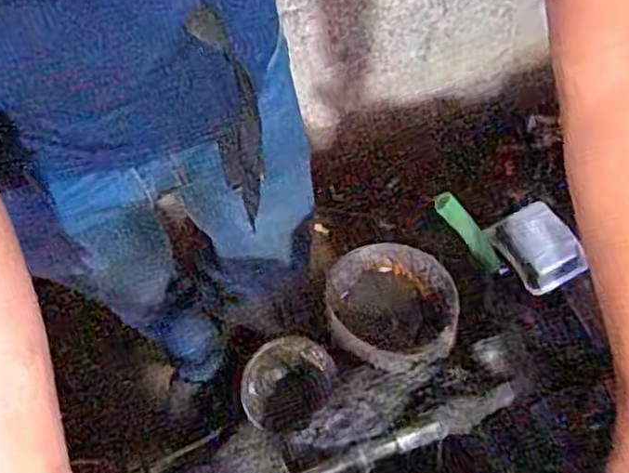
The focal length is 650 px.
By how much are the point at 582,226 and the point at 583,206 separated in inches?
0.57

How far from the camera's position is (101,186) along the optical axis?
0.550m

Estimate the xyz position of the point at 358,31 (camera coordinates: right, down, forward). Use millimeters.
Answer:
(72, -341, 1085)

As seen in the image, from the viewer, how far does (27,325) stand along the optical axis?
33.4 centimetres

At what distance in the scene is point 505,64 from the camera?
131.8cm

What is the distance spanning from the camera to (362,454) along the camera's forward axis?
1.602 ft

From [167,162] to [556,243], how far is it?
365mm

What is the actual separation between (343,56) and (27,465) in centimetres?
92.8

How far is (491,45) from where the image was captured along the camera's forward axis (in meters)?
1.267

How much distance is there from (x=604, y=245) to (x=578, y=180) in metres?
0.041

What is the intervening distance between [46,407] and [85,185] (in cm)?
24.2

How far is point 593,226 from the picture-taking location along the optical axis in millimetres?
367

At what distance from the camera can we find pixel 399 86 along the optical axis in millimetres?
1256

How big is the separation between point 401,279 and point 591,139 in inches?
11.74

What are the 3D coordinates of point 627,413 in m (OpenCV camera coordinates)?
(0.186, 0.105, 0.385)

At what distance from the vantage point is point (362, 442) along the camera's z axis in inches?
19.48

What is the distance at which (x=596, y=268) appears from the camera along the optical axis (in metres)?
0.379

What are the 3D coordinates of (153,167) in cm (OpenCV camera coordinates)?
(-13.9, -5.9, 56.0)
